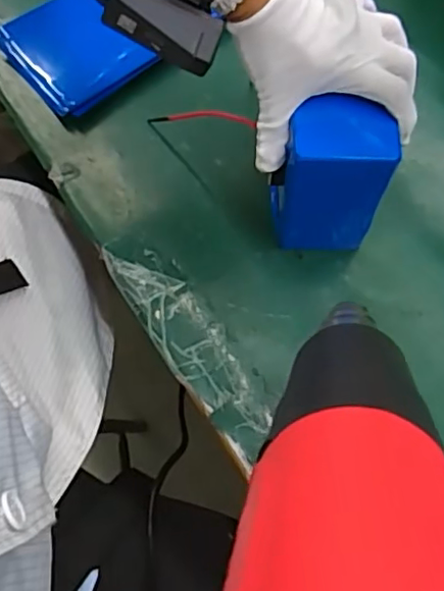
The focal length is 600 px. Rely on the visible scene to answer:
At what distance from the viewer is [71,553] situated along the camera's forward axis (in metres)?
0.46

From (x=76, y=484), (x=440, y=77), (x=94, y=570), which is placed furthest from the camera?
(x=440, y=77)

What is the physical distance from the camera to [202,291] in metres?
0.50

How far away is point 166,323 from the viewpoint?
0.49 metres

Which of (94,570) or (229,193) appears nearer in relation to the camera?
(94,570)

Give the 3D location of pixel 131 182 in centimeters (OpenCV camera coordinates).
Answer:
(-8.2, -10.6, 53.7)

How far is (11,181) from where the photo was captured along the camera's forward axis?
585 mm

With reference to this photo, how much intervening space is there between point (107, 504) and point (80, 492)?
0.02m

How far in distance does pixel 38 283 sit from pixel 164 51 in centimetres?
28.3

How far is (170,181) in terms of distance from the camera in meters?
0.54

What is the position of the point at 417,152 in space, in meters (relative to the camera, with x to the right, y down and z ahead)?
(0.185, -0.137, 0.536)

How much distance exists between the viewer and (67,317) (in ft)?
1.82

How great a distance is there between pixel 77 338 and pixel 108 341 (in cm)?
3.7

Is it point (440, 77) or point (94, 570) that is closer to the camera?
point (94, 570)

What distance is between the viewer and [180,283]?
0.50 metres

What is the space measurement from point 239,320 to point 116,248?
0.397ft

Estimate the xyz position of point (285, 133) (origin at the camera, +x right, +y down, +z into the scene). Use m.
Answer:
(0.044, -0.113, 0.394)

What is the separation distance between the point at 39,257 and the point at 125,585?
0.27 meters

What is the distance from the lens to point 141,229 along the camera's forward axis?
0.52 m

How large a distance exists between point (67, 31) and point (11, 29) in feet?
0.18

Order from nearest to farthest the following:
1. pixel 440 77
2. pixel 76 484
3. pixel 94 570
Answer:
pixel 94 570, pixel 76 484, pixel 440 77

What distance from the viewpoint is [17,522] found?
33.2cm
